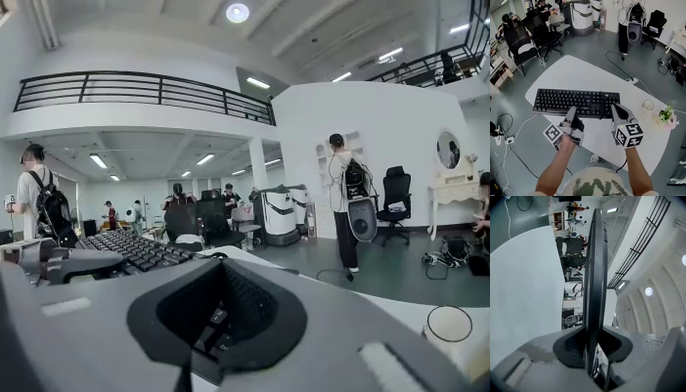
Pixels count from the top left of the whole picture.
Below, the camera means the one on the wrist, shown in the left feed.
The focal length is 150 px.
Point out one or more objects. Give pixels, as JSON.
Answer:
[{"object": "keys", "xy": [127, 252]}]

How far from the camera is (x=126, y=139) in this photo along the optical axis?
247.2 cm

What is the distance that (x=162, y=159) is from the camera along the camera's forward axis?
3979mm

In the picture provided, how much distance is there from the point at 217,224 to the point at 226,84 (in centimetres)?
334.9

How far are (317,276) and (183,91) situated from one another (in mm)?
3795

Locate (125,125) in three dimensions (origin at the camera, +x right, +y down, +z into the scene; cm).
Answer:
(-183.8, -110.0, 170.2)

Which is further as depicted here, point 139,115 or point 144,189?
point 144,189

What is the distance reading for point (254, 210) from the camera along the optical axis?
2855 mm

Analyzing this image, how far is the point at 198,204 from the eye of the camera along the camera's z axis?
2.166m

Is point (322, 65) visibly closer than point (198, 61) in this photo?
No

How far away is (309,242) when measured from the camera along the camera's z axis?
2511 millimetres

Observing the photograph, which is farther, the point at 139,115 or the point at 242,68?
the point at 242,68

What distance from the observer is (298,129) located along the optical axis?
323.9cm

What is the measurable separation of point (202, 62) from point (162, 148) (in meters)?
2.386

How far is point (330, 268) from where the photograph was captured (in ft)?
5.331

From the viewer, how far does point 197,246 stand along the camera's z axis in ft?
5.961

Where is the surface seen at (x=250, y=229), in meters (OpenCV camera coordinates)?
(0.100, 0.550, 2.364)

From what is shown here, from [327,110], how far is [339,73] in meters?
4.645
